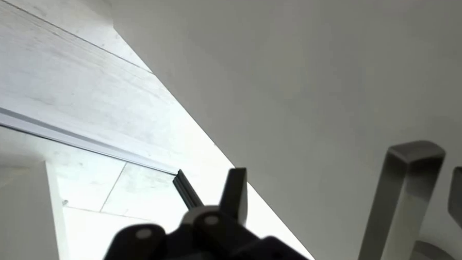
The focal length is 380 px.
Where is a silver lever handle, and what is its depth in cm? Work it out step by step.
Pixel: (404, 199)
Edges: (374, 196), (425, 213)
Size in the image = √((425 - 374)² + (213 - 196)²) = 54 px
Physical size ≈ 2.2 cm
Distance = focal length × physical size / size in the image = 380 × 2.2 / 54 = 15.5 cm
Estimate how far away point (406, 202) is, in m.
0.152
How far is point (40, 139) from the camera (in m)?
1.021
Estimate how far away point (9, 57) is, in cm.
89.6
